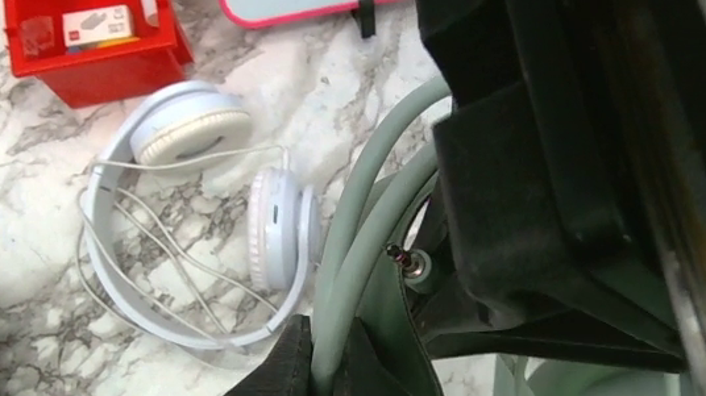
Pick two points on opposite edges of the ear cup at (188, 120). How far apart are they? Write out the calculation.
True size ≈ 8.4 cm
Endpoints: (131, 134), (244, 107)
Size in the image = sqrt((244 - 131)^2 + (134 - 107)^2) = 116 px
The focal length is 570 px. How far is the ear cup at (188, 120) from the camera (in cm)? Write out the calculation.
Depth = focal length * true size / size in the image = 570 * 8.4 / 116 = 41.3 cm
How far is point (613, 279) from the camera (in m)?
0.06
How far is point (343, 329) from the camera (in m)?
0.11
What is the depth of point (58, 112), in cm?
48.6
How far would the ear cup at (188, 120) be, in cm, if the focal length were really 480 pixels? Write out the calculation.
Depth = focal length * true size / size in the image = 480 * 8.4 / 116 = 34.8 cm
